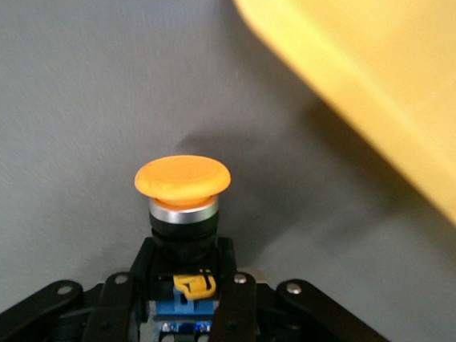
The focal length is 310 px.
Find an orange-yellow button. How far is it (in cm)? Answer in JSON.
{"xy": [182, 181], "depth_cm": 12.2}
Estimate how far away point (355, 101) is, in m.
0.116
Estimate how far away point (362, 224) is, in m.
0.163
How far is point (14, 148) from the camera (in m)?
0.156
